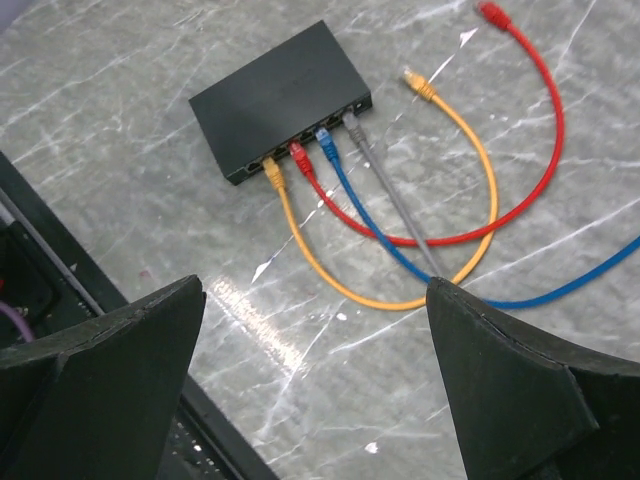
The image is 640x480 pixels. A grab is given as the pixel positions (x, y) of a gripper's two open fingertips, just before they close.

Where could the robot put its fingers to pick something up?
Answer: [[410, 104], [437, 81]]

